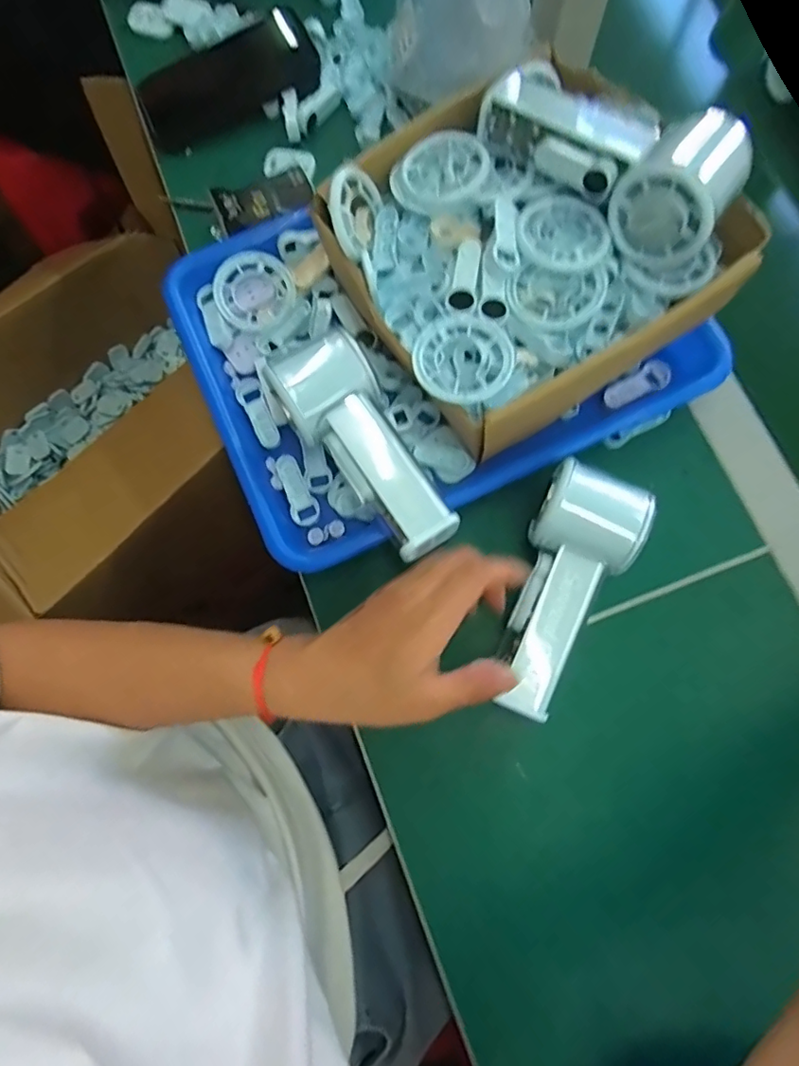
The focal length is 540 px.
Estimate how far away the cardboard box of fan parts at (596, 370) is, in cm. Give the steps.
Edge pixels: (443, 419), (755, 209)
True size: about 23.3 cm
Size in pixels = sqrt((755 - 443)^2 + (419 - 209)^2) = 376 px
Distance from the camera = focal length * true size / size in pixels = 540 * 23.3 / 376 = 33.5 cm
